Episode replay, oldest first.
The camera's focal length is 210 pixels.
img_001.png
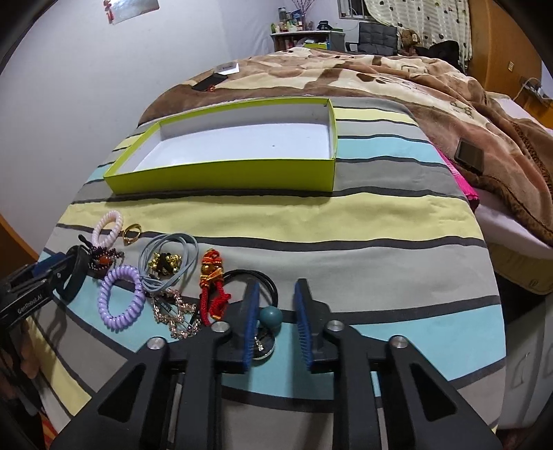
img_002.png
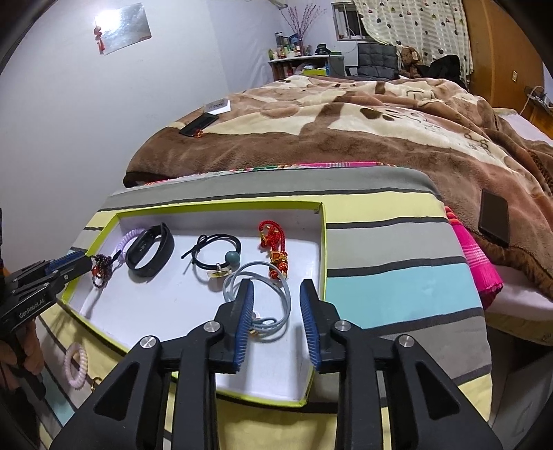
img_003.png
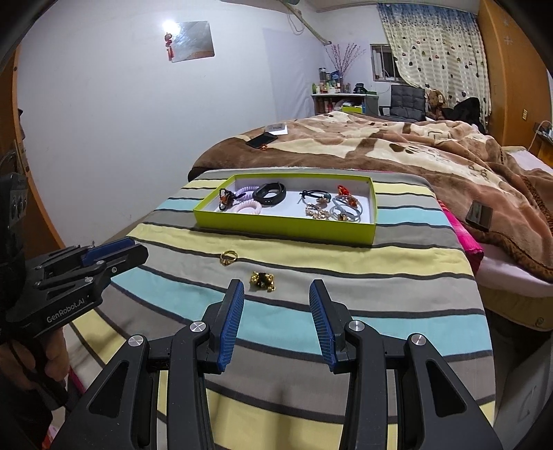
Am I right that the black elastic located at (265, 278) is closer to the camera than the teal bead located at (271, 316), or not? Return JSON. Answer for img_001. {"value": false}
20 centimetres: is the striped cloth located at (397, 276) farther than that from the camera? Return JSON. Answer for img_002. {"value": false}
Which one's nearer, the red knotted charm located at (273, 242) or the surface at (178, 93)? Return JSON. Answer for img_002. {"value": "red knotted charm located at (273, 242)"}
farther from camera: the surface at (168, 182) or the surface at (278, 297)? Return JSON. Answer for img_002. {"value": "surface at (168, 182)"}
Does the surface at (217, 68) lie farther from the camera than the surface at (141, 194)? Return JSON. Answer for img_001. {"value": true}
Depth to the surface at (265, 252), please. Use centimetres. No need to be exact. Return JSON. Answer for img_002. {"value_cm": 19}
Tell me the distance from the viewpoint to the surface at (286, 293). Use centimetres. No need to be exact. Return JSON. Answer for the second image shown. {"value_cm": 15}
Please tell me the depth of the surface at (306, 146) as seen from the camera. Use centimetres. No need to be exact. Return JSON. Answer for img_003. {"value_cm": 86}
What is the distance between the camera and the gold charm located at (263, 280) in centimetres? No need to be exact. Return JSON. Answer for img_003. {"value_cm": 23}
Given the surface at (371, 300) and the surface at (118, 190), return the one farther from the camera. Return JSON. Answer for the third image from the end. {"value": "surface at (118, 190)"}
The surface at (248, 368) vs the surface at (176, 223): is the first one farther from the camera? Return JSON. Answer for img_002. {"value": false}
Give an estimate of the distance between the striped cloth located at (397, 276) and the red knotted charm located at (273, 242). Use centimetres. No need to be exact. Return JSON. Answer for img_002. {"value_cm": 11}
